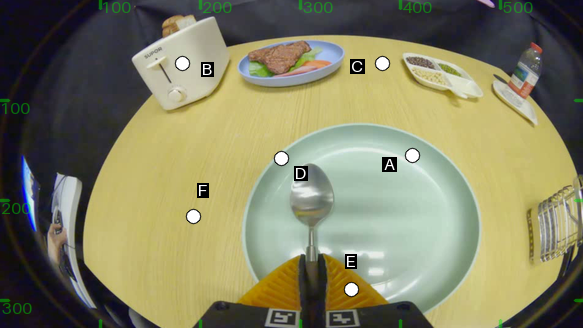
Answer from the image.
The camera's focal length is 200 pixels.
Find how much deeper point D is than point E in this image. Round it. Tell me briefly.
4 inches.
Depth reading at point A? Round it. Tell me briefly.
Around 7 inches.
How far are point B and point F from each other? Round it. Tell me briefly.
It's about 10 inches.
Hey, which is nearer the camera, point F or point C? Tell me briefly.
Looks like point F.
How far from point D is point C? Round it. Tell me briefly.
Somewhere around 14 inches.
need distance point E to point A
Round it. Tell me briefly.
Around 6 inches.
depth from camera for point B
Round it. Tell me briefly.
Estimated at 9 inches.
